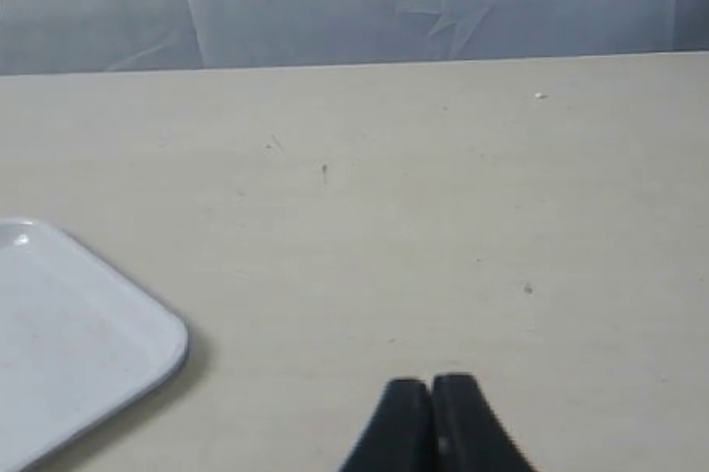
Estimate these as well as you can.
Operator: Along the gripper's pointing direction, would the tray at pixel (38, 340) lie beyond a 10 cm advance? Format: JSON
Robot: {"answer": true}
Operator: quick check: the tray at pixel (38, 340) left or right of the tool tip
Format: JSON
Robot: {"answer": "left"}
